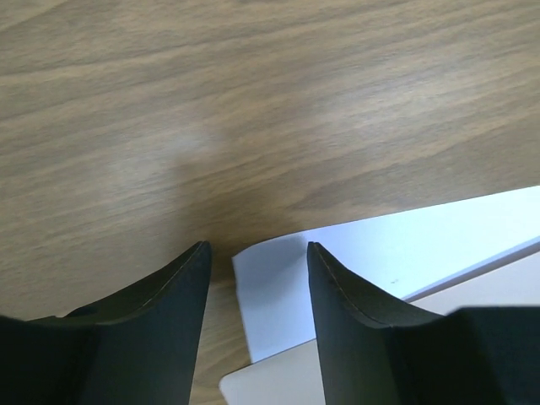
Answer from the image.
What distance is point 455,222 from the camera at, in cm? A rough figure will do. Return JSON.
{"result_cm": 16}

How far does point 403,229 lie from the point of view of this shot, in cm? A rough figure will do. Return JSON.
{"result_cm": 16}

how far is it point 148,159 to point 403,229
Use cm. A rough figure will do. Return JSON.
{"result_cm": 12}

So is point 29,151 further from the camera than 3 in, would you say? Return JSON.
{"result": true}

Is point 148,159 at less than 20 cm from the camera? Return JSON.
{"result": true}

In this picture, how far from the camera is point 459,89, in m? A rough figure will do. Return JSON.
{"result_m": 0.15}

